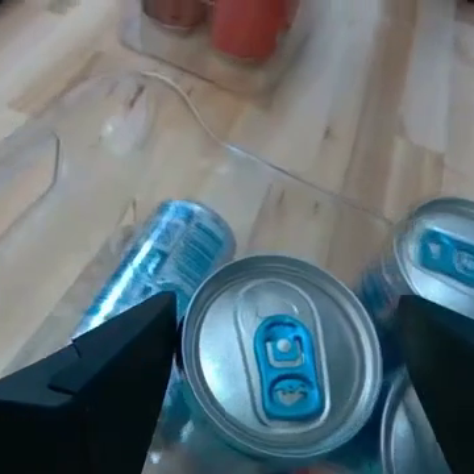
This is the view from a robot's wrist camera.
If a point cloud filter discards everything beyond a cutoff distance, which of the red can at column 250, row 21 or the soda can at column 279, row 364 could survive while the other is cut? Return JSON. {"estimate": "the soda can"}
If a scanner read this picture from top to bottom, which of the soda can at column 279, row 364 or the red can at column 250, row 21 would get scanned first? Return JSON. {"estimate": "the red can"}
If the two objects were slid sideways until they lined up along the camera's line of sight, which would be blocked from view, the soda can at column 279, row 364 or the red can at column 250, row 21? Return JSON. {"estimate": "the red can"}
